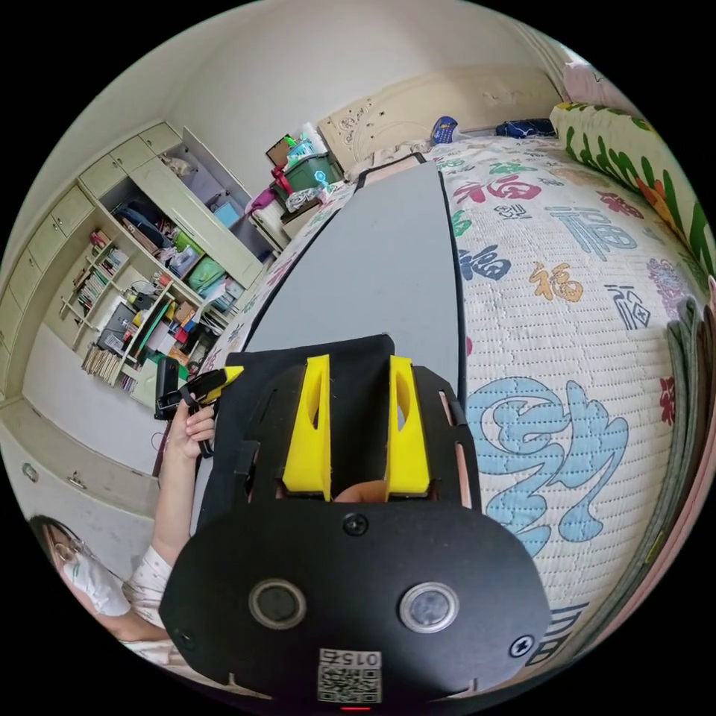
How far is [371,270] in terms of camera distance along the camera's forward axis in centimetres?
71.0

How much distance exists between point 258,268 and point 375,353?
5.542 metres

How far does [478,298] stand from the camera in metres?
0.432

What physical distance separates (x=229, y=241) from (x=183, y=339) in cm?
253.7

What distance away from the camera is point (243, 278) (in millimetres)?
4446

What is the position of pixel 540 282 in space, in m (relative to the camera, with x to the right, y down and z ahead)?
(0.420, -0.190, 0.357)

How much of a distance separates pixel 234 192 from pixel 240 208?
47.9 cm

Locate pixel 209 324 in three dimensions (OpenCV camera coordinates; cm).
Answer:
(-311.0, -82.9, 372.2)

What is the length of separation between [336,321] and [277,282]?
84.7 centimetres

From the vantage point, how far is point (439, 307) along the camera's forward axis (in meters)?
0.479

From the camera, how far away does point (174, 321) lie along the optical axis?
3638 millimetres

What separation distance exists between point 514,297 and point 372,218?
984 mm

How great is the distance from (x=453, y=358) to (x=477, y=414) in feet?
0.406

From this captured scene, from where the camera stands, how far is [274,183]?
3003 mm

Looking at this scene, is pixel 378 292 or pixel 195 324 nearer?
pixel 378 292

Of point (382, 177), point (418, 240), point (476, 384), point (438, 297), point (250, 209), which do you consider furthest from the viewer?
point (250, 209)

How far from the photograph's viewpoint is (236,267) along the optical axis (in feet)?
13.943

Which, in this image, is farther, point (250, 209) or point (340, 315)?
point (250, 209)

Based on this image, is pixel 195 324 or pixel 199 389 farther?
pixel 195 324

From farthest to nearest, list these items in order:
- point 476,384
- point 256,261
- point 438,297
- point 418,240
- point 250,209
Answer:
1. point 256,261
2. point 250,209
3. point 418,240
4. point 438,297
5. point 476,384

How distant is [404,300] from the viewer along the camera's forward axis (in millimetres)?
549

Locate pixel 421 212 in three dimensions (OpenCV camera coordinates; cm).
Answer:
(28.8, -69.8, 79.5)

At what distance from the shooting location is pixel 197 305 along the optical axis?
145.70 inches
